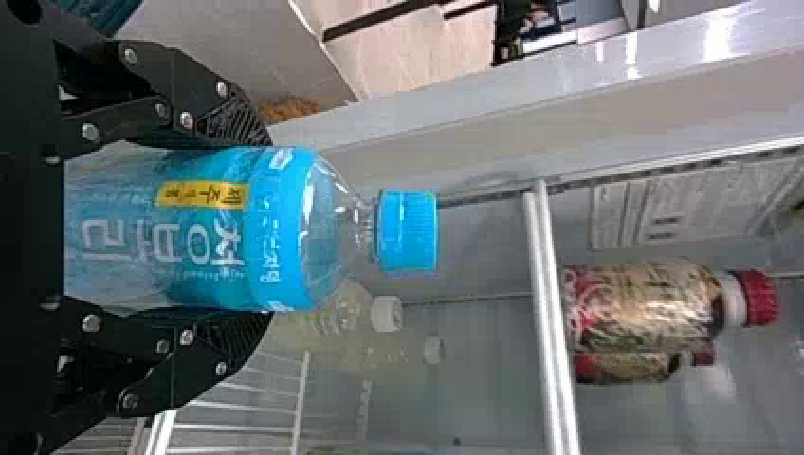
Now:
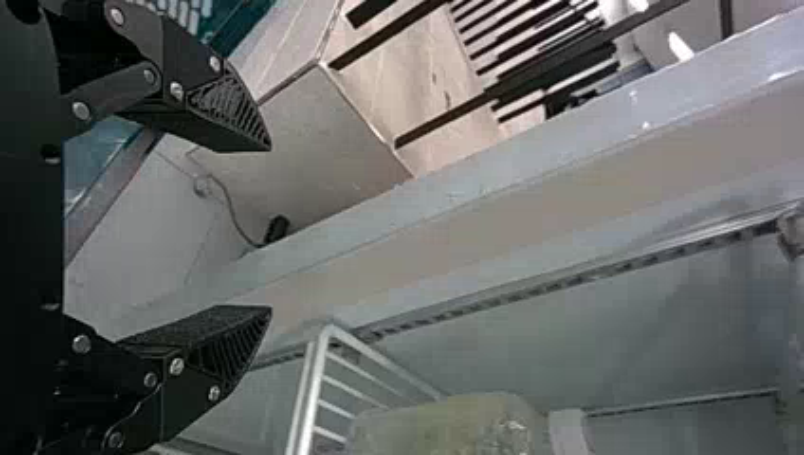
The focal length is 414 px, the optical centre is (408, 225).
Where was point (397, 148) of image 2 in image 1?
[325, 41]
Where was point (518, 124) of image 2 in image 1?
[464, 24]
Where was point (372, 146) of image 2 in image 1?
[298, 37]
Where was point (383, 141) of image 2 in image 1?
[312, 33]
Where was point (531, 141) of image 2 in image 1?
[376, 110]
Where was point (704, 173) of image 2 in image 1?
[483, 153]
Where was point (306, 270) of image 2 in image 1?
hidden
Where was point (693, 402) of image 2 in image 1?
[509, 298]
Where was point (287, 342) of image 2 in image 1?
hidden
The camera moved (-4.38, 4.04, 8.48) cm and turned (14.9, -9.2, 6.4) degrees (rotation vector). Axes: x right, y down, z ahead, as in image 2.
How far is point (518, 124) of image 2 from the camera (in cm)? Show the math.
In image 1: (464, 24)
Lens distortion: small
With the camera's turn undone = (464, 24) rotated by (-14.9, 9.2, -6.4) degrees = (510, 133)
Disparity in y = 133 - 124 = 9 px, too small to triangulate
Estimated depth ≈ 350.9 cm
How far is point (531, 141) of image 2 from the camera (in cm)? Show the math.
In image 1: (376, 110)
Lens distortion: small
With the camera's turn undone = (376, 110) rotated by (-14.9, 9.2, -6.4) degrees = (437, 221)
Disparity in x = 437 - 531 = -94 px
Pixels from centre = 437 - 408 = 29 px
Depth = (focal length * move right - pixels from centre * move ahead) / disparity = (414 * (-4.38) - 29 * 8.48) / (-94) = (-1813.32 - 245.92) / (-94) = -2059.24 / (-94) = 21.9 cm
